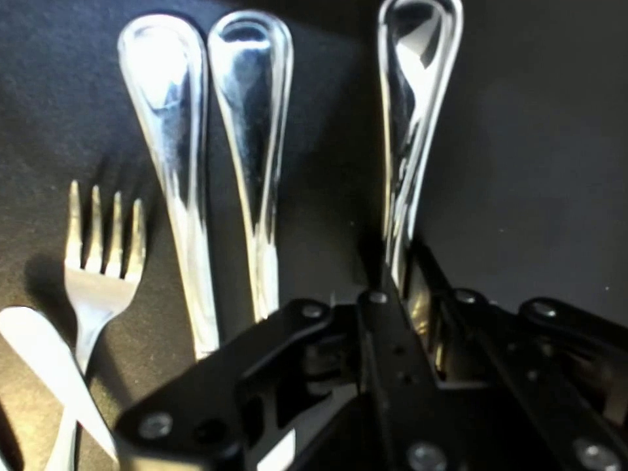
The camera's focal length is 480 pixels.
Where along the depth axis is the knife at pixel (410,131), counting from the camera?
about 146 mm
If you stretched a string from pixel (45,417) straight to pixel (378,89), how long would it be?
about 185 mm
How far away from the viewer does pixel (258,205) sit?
about 154 mm
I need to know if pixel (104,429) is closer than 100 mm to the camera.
no
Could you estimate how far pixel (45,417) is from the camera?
about 199 mm
